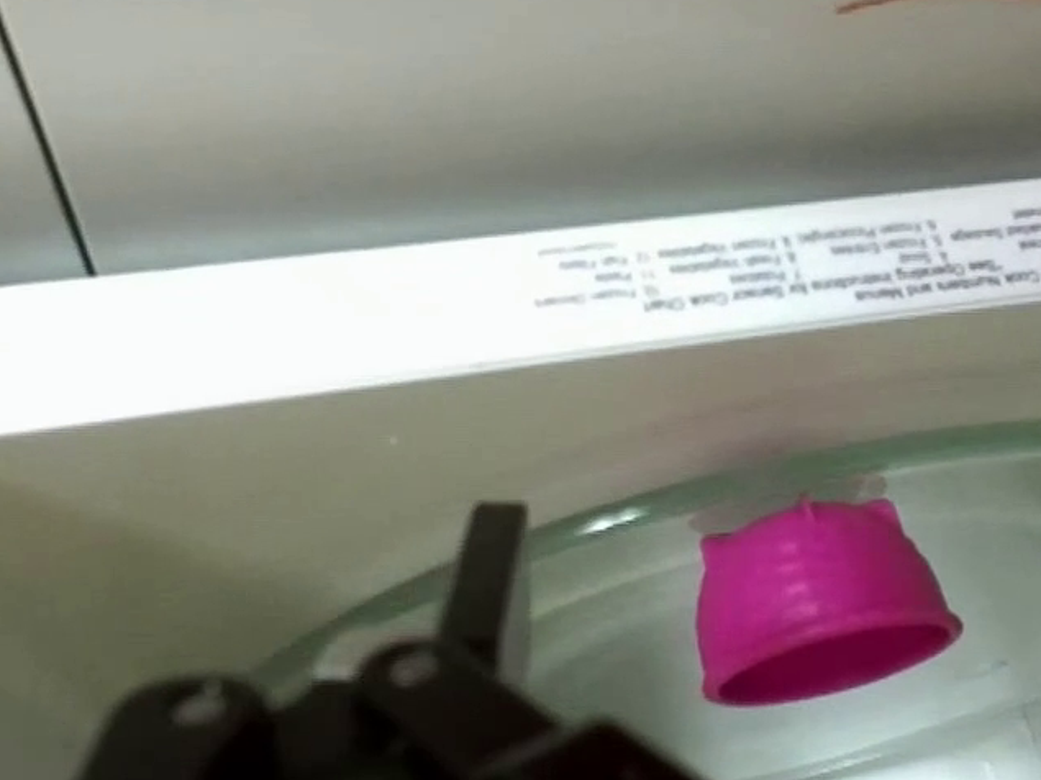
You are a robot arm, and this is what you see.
What would you say the width of the pink cup at pixel [827, 615] is? Give it in centimeters. Reply in plain English. Answer: In reality, the pink cup at pixel [827, 615] is 5.3 centimeters wide.
From where this photo was taken, how far away is the label at pixel [877, 263]? Give it in centimeters. Reply in plain English. Answer: The camera sees the label at pixel [877, 263] at a depth of 25.4 centimeters.
Roughly how far is the label at pixel [877, 263] from the pink cup at pixel [827, 615] in the actual scene? Give it in centimeters. Reply in plain English. Answer: The actual distance between the label at pixel [877, 263] and the pink cup at pixel [827, 615] is close to 7.5 centimeters.
